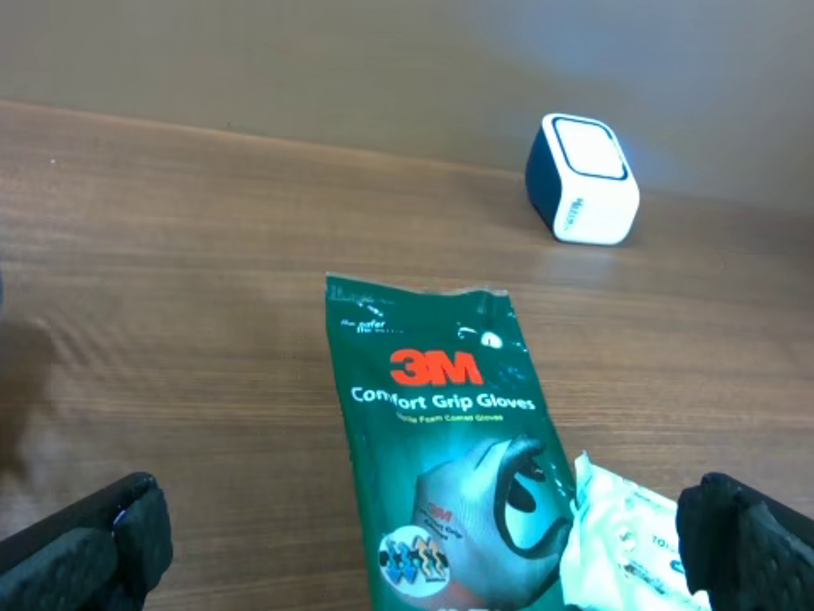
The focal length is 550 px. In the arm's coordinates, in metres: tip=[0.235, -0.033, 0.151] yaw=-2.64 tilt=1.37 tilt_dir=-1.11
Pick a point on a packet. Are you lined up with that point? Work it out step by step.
Packet: pixel (458, 459)
Spot straight below the gripper: below the image
Offset right in the image ~ 0.049 m
Offset up in the image ~ 0.124 m
Image right, in the arm's axes = (cos(yaw), sin(yaw)) = (cos(-2.64), sin(-2.64)) = (-0.877, -0.481)
Image up, in the arm's axes = (-sin(yaw), cos(yaw)) = (0.481, -0.877)
Move = offset right * image right + offset up * image up = 0.049 * (-0.877, -0.481) + 0.124 * (0.481, -0.877) = (0.017, -0.132) m
New position = tip + move = (0.235, -0.033) + (0.017, -0.132) = (0.252, -0.165) m
Length of the move = sqrt(0.017**2 + (-0.132)**2) = 0.133 m
Lined up (within 0.02 m)? 0.133 >= 0.02, so no
